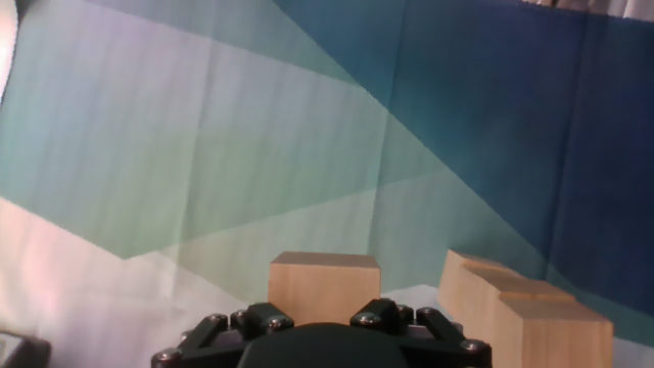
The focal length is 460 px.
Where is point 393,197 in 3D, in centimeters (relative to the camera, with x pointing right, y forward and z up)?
(7.4, 53.4, -2.1)

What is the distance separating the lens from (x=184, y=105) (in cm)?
53.5

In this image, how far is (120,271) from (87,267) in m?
0.038

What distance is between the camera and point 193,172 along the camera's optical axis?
53.5 cm

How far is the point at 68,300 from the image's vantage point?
1.757 feet

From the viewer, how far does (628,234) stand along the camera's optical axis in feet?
1.749

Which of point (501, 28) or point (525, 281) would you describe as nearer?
point (525, 281)

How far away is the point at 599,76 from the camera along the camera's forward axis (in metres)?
0.532

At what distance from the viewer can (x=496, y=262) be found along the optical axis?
53.2 centimetres

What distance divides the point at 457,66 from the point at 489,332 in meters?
0.303

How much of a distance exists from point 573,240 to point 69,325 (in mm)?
589

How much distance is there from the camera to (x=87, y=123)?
0.536 meters

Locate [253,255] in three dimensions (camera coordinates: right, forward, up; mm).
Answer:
(-88, 535, -87)

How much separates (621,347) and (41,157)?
0.704 meters

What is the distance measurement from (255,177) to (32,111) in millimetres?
269

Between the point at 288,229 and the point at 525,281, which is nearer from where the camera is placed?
the point at 525,281

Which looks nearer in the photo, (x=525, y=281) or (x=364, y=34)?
(x=525, y=281)

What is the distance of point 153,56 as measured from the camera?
1.756 ft

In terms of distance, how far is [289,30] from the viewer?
53.4 cm

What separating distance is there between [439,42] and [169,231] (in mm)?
381

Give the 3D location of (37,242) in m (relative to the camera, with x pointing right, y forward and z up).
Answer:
(-0.338, 0.536, -0.073)
